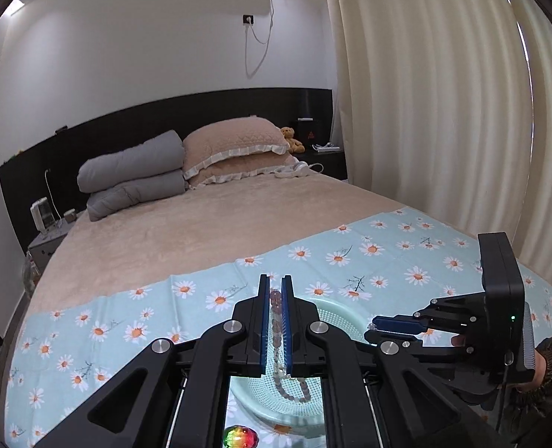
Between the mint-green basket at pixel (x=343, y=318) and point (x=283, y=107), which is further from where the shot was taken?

point (x=283, y=107)

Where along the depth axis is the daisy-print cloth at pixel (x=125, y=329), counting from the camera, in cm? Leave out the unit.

36.4

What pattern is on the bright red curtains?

The curtains aren't bright red; they are plain cream or beige.

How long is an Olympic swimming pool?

50 metres

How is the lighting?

The room is lit softly and fairly evenly, with no harsh shadows on the bed.

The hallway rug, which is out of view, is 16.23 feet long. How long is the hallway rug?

16.23 feet

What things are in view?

A bed with pillows, a floral cloth, a mint-green basket, curtains, a black gripper, a stuffed toy and bedside tables are in view.

